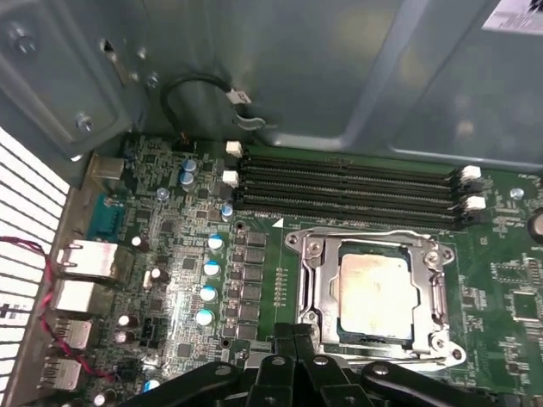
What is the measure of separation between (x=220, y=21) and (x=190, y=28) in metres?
0.01

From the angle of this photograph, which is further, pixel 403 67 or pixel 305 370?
pixel 403 67

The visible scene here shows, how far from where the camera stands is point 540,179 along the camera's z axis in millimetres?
229

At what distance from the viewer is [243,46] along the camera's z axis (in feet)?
0.51

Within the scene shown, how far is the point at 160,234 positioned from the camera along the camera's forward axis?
7.90 inches

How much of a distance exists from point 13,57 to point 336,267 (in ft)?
0.55

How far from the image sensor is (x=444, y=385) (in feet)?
0.32

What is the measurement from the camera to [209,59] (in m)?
0.17

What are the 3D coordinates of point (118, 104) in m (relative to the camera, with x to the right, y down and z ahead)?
(-0.071, -0.046, 0.159)

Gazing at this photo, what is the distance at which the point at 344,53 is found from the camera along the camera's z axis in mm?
155

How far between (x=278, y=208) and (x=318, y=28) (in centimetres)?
10.2

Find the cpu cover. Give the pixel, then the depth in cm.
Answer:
(319, 280), 19.0 cm

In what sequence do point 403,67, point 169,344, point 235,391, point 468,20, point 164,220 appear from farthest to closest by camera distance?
point 164,220
point 169,344
point 403,67
point 468,20
point 235,391

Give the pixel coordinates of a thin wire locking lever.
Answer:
(376, 233)

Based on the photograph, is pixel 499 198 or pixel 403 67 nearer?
pixel 403 67

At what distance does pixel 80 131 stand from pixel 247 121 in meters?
0.09

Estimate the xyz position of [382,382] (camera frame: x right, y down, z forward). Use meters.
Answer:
(0.033, 0.054, 0.101)

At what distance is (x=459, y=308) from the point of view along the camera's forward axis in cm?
19.5

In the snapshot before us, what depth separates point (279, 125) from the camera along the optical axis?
213mm
